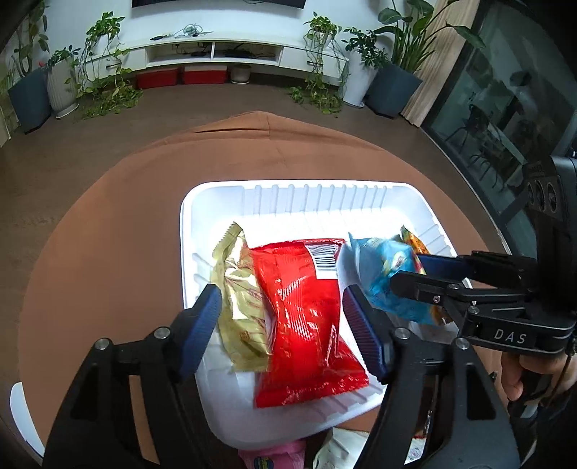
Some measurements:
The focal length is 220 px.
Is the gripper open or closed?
The gripper is open.
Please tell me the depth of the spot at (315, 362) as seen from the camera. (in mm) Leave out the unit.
137
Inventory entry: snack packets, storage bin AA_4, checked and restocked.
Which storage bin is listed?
AA_4
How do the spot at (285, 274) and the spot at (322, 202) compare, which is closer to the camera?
spot at (285, 274)
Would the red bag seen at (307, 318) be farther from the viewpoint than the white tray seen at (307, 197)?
Nope.
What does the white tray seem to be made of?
White plastic
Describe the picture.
A black gripper is held over a white tray of colorful snack packets on a brown-covered table, with potted plants and a low white cabinet in the background.
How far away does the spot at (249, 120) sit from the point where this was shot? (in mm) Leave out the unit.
330
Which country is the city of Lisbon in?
Portugal
